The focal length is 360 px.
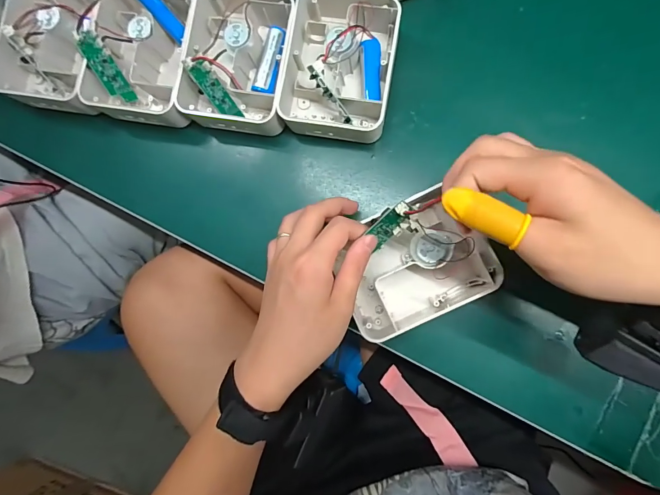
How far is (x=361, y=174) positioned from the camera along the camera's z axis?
348 mm

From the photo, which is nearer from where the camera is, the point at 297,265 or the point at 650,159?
the point at 297,265

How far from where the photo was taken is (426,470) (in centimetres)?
38.2

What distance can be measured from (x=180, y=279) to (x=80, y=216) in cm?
27.6

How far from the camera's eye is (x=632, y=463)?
30.2 centimetres

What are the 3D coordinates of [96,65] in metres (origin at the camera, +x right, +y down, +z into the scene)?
(-0.222, -0.176, 0.343)

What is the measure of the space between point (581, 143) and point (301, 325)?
30.7cm

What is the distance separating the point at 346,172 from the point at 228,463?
0.26 m

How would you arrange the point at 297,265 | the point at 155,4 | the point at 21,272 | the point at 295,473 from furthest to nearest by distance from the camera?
the point at 21,272 → the point at 295,473 → the point at 155,4 → the point at 297,265

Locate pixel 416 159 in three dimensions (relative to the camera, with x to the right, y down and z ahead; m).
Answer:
(0.086, -0.088, 0.340)

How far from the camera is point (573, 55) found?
0.32 metres

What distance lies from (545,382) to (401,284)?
0.15 metres

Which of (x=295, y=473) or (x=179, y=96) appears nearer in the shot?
(x=179, y=96)

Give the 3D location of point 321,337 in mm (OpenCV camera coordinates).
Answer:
(-6, 64, 264)

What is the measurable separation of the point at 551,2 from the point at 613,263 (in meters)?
0.30

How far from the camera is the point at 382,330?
1.087 ft

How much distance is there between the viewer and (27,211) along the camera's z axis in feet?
1.84

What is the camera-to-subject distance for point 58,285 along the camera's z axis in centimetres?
54.4

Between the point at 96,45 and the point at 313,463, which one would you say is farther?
the point at 313,463

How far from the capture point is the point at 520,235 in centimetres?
18.3

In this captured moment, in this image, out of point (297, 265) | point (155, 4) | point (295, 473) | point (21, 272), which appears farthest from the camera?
point (21, 272)

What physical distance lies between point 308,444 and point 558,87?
48.5cm

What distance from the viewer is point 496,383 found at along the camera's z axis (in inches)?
12.45
